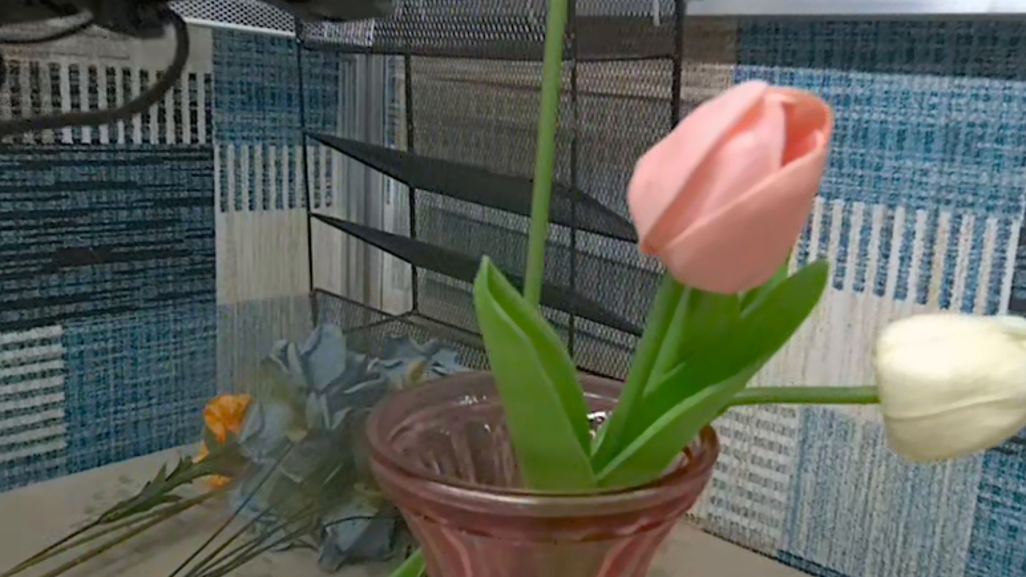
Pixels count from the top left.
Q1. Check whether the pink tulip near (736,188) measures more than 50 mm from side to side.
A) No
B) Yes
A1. A) No

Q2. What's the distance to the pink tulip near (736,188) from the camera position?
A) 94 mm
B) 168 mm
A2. B) 168 mm

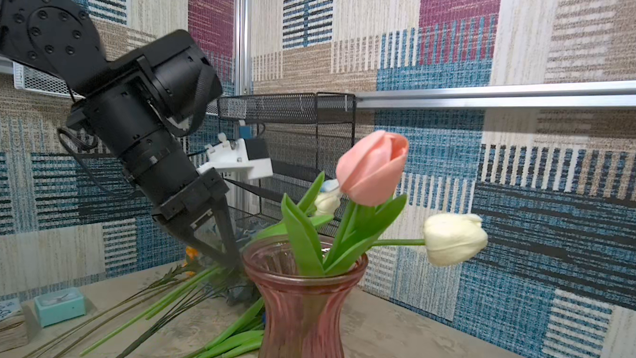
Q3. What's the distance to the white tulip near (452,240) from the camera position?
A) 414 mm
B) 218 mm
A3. B) 218 mm

